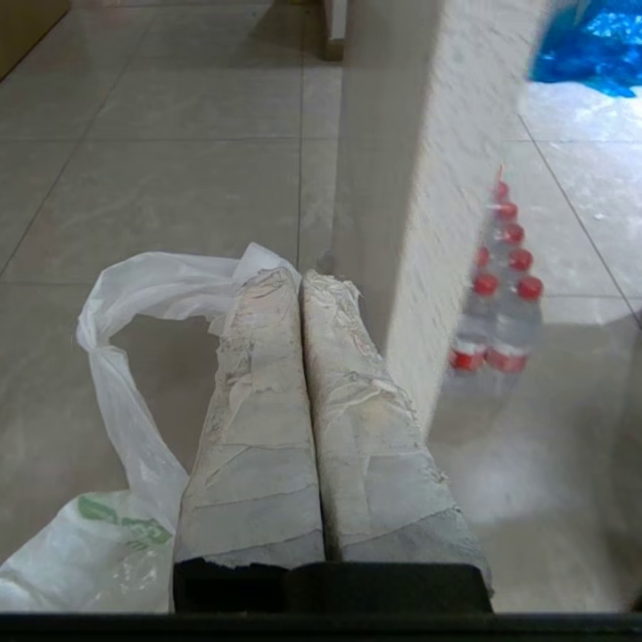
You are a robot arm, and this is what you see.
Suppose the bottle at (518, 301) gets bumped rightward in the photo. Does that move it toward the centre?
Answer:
No
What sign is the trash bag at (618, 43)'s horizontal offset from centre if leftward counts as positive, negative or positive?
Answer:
Negative
